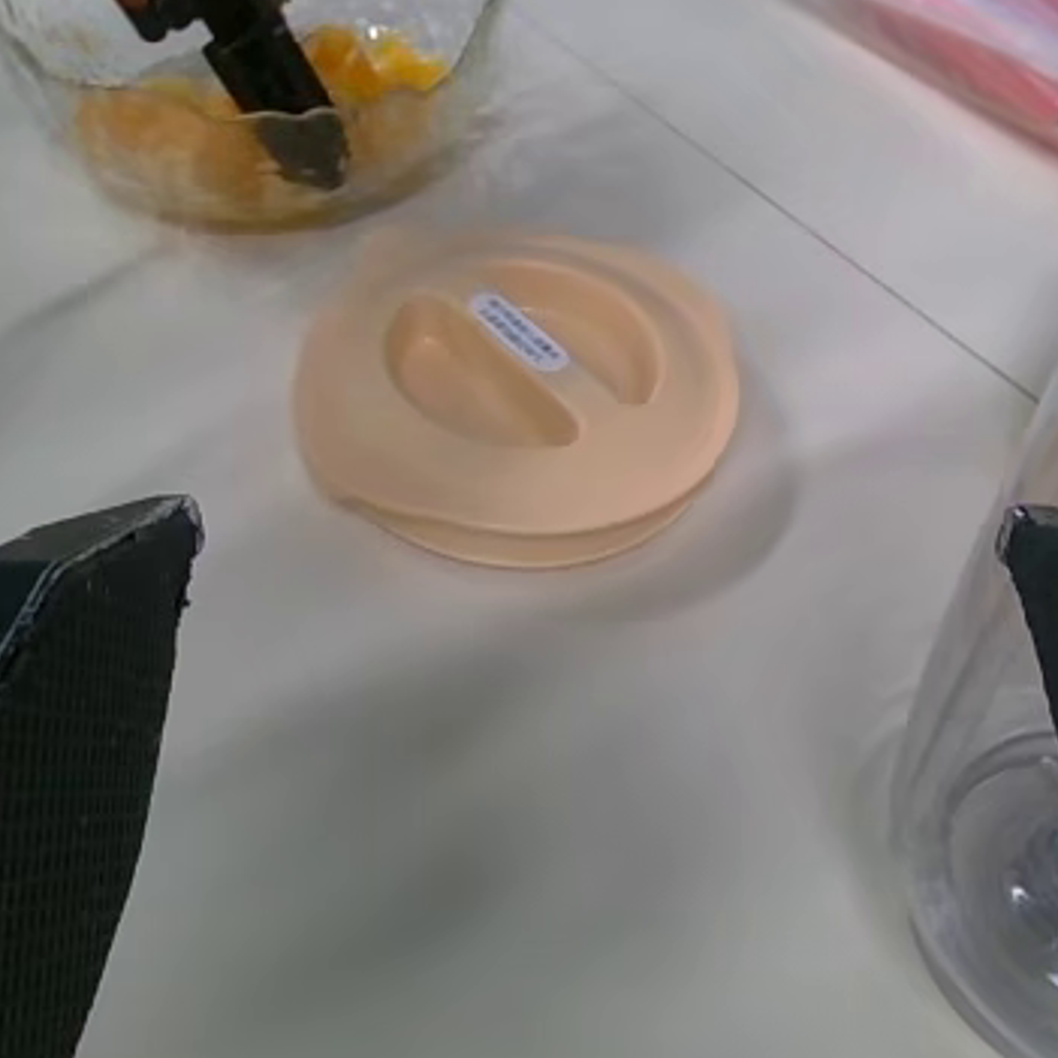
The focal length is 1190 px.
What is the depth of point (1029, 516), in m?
0.099
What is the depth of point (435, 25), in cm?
45.6
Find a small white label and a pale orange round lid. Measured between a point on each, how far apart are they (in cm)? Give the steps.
Small white label: pixel (516, 333), depth ≈ 34.9 cm
Pale orange round lid: pixel (516, 399), depth ≈ 33.7 cm
Difference in the image plane ≈ 2.0 cm
Depth difference = 34.9 - 33.7 = 1.2 cm
Total distance = √(difference in the image plane² + depth difference²) = √(2.0² + 1.2²) = 2.3 cm
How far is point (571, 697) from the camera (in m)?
0.293
